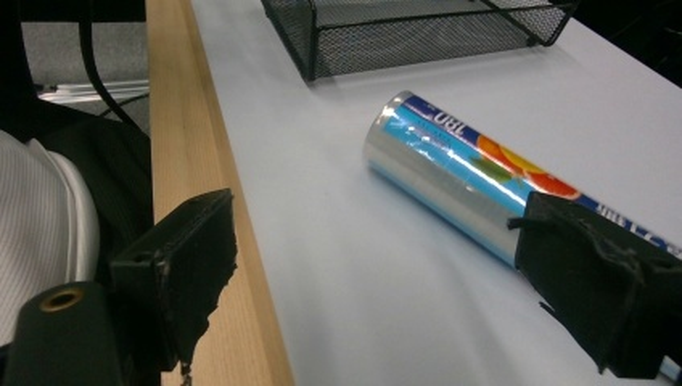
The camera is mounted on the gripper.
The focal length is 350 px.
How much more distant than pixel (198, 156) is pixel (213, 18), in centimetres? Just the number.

11

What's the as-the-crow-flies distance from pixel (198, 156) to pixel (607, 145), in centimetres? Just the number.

36

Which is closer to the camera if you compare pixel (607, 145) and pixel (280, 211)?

pixel (280, 211)

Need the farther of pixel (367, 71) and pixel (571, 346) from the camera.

pixel (367, 71)

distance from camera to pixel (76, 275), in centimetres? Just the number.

21

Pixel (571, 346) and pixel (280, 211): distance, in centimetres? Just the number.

19

